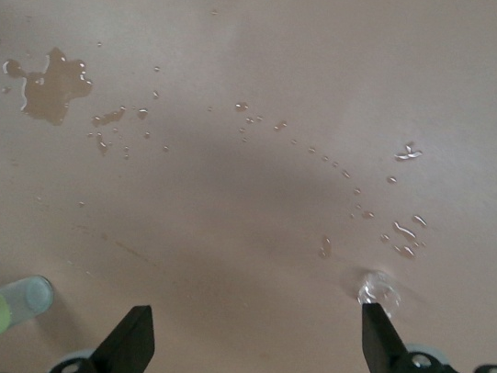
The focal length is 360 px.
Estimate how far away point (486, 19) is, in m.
0.47
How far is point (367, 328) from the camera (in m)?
0.14
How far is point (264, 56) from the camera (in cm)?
54.1
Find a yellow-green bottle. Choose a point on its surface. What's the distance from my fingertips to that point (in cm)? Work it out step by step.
Where the fingertips would meet: at (258, 309), depth ~ 16.4 cm
Yellow-green bottle: at (14, 302), depth ~ 59.5 cm
Forward = object depth - fingertip depth = 59.5 - 16.4 = 43.1 cm
Right of the fingertips ~ -44.2 cm
Down from the fingertips ~ 14.8 cm
Straight-line distance = sqrt(forward**2 + right**2 + down**2) = sqrt(43.1**2 + (-44.2)**2 + 14.8**2) = 63.5 cm
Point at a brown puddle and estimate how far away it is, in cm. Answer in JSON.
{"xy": [52, 86], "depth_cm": 63.8}
